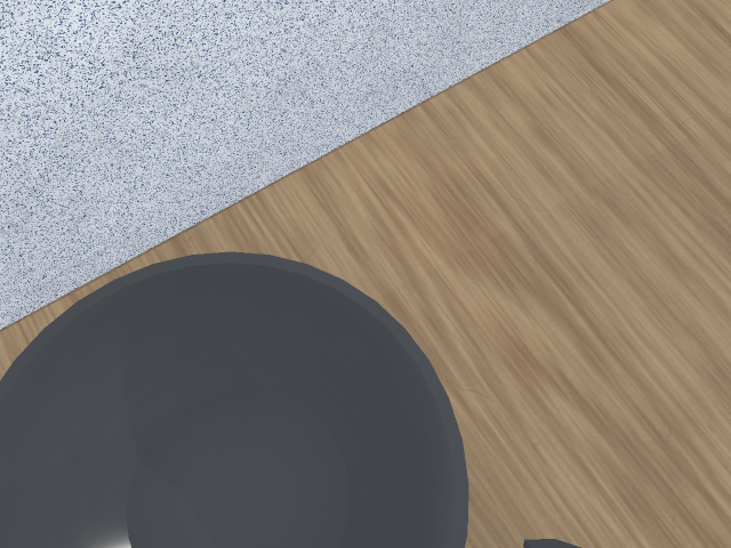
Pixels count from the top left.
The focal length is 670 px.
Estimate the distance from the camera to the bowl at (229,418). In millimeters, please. 184
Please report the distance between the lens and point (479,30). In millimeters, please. 688
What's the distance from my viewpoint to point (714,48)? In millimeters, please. 240
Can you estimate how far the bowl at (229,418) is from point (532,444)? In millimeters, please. 84
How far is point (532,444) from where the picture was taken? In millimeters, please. 186
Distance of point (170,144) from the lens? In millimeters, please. 560
